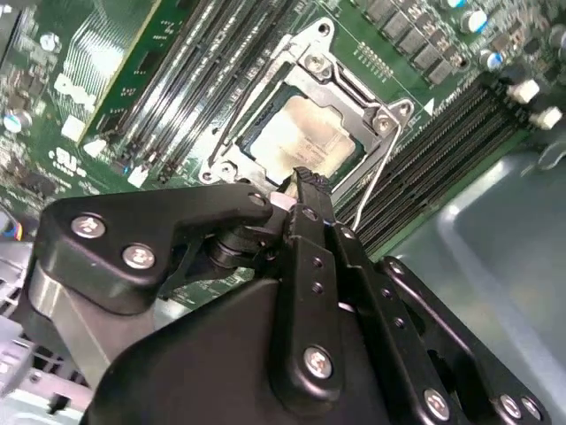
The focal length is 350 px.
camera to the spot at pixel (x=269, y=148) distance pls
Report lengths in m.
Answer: 0.179 m
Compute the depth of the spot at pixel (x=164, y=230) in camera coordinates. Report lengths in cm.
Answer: 7.9 cm
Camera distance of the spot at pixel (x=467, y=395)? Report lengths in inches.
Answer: 3.4 in
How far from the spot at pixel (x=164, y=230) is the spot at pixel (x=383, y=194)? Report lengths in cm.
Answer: 14.9 cm
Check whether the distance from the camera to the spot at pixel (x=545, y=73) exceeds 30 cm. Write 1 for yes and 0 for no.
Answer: 0
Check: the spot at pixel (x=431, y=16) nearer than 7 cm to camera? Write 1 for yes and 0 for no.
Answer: 0
